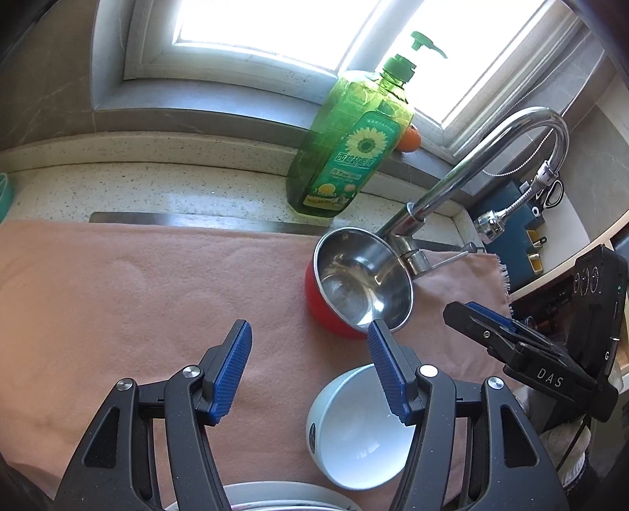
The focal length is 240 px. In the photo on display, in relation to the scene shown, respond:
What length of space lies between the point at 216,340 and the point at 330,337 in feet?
0.349

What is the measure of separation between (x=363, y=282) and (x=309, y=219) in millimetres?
131

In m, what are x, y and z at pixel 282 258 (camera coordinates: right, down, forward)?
(-0.030, -0.003, 0.250)

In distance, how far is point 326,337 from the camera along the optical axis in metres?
0.224

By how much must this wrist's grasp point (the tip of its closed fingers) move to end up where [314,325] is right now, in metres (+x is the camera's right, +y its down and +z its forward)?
(0.004, 0.027, 0.095)

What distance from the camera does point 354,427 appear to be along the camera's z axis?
0.168 metres

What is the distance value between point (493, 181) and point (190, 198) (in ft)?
2.084

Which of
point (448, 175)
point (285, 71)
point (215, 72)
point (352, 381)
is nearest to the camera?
point (352, 381)

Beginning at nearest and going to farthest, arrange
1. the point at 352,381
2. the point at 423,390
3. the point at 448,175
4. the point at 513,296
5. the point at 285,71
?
the point at 423,390, the point at 352,381, the point at 448,175, the point at 285,71, the point at 513,296

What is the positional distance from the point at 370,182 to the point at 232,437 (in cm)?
41.4

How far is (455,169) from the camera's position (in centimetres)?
21.4

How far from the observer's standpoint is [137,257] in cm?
18.3

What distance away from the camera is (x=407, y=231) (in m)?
0.290

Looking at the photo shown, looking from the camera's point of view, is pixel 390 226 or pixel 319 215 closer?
pixel 390 226

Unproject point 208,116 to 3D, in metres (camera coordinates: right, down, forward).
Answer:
(-0.132, -0.186, 0.251)

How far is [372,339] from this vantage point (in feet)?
0.346

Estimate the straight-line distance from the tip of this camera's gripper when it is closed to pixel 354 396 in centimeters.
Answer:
9.0

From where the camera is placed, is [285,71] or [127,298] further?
[285,71]

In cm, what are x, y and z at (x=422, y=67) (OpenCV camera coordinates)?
(24.1, -41.6, 35.1)

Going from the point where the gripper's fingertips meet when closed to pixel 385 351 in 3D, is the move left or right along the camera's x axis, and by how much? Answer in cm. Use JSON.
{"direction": "right", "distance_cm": 3.0}

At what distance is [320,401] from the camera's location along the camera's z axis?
5.82 inches

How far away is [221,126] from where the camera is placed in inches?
10.55

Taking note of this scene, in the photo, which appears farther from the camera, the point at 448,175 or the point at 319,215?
the point at 319,215

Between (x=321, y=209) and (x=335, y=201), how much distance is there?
0.076 ft

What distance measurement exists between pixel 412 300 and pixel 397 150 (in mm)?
313

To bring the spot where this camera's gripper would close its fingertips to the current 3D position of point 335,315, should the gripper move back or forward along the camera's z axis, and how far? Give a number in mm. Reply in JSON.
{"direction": "forward", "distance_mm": 50}

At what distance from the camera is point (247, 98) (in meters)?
0.290
